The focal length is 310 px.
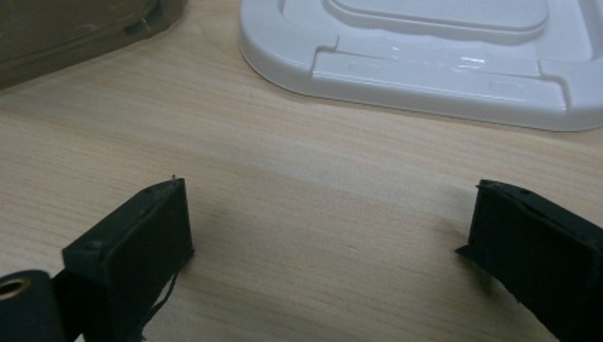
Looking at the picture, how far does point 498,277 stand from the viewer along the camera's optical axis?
2.98 inches

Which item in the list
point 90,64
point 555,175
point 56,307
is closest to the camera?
point 56,307

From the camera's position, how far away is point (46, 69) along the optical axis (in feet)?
0.436

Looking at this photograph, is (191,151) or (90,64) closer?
(191,151)

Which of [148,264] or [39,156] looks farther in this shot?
[39,156]

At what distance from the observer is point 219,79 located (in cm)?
13.1

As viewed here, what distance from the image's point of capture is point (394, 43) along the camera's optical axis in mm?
131

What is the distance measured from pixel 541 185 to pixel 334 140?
74 mm

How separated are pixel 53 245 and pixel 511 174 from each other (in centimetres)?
15.7

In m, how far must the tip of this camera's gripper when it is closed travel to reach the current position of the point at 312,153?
0.014

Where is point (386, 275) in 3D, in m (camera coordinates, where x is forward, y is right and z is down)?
(0.094, 0.026, 0.032)

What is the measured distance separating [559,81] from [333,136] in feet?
0.285

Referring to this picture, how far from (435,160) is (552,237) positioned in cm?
5.4

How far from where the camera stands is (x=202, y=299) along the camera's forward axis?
9.1 cm

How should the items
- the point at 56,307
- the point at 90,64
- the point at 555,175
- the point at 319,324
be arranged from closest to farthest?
the point at 56,307
the point at 319,324
the point at 555,175
the point at 90,64

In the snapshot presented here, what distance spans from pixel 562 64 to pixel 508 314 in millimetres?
96

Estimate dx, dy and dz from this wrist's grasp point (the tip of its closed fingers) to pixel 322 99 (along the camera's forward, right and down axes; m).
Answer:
(0.014, 0.000, -0.036)

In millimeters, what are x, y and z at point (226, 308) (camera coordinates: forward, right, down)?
(90, -22, 40)

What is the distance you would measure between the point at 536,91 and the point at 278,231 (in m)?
0.107

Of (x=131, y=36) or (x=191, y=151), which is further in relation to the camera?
(x=131, y=36)

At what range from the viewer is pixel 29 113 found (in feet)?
0.406

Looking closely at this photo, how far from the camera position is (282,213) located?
104 mm

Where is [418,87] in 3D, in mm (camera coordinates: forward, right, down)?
(115, 44, -31)

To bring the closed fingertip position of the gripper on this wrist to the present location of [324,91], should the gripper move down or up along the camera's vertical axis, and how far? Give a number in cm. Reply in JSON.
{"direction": "up", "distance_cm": 3.8}

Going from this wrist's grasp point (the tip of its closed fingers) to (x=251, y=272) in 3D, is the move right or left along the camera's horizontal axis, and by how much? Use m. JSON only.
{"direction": "left", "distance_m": 0.024}

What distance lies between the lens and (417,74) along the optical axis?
0.118m

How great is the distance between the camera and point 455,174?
0.110m
